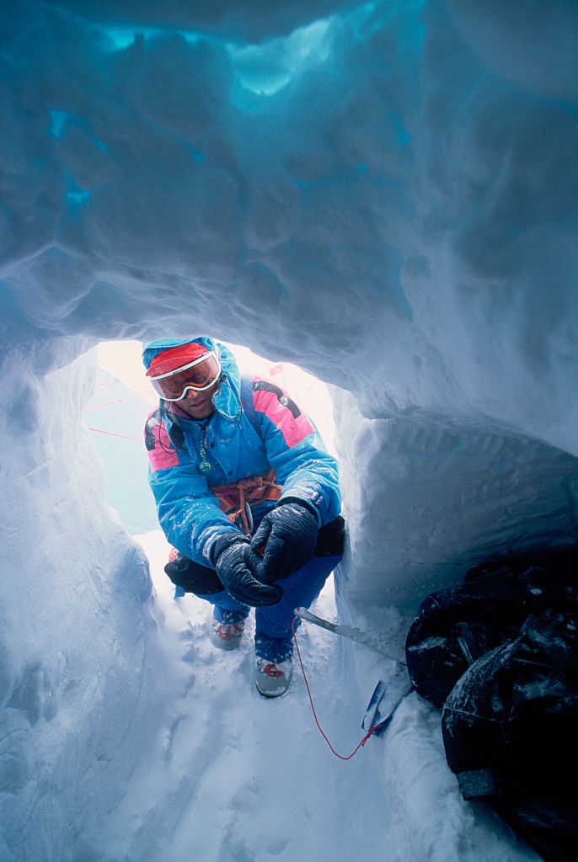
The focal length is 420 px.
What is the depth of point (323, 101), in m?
0.516
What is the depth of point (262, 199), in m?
0.574
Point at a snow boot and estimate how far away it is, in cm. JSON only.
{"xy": [273, 665], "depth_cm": 124.8}
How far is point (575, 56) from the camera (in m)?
0.424
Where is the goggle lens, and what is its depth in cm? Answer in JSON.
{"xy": [188, 378], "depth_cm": 114.2}
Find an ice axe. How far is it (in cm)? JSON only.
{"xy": [382, 689], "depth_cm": 95.2}
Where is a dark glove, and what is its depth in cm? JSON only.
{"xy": [286, 539], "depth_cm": 105.7}
